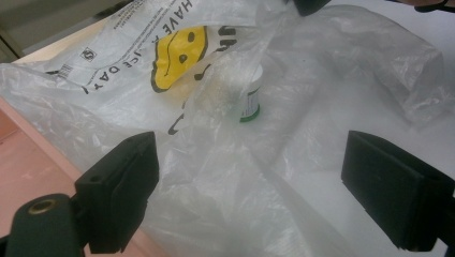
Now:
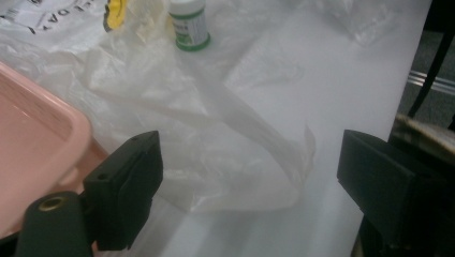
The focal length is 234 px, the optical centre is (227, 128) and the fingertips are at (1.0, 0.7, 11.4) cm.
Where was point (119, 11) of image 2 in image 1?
[167, 69]
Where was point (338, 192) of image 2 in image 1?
out of view
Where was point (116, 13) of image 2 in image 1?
[164, 72]
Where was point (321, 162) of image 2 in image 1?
out of view
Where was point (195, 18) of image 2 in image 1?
[251, 95]
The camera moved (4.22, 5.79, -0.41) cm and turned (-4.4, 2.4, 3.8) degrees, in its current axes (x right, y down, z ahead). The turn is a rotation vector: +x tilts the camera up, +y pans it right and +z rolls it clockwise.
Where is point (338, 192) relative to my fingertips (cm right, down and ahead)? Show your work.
Match in image 1: out of view, so can't triangulate
Depth ≈ 16.7 cm
Right of the camera = (x - centre x) * depth / focal length = (338 - 227) * 16.7 / 234 = 7.9 cm
Down from the camera = (y - centre y) * depth / focal length = (192 - 128) * 16.7 / 234 = 4.6 cm
From the fingertips = (right, down, depth) - fingertips = (7.9, 4.6, 16.7) - (1.0, 0.7, 11.4) = (6.9, 3.9, 5.3) cm
Would closing now pinch that exact spot? no
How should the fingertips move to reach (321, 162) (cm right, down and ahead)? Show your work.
Match in image 1: out of view, so can't triangulate
Depth ≈ 18.0 cm
Right of the camera = (x - centre x) * depth / focal length = (321 - 227) * 18.0 / 234 = 7.2 cm
Down from the camera = (y - centre y) * depth / focal length = (162 - 128) * 18.0 / 234 = 2.6 cm
From the fingertips = (right, down, depth) - fingertips = (7.2, 2.6, 18.0) - (1.0, 0.7, 11.4) = (6.2, 1.9, 6.6) cm
Would closing now pinch that exact spot? no
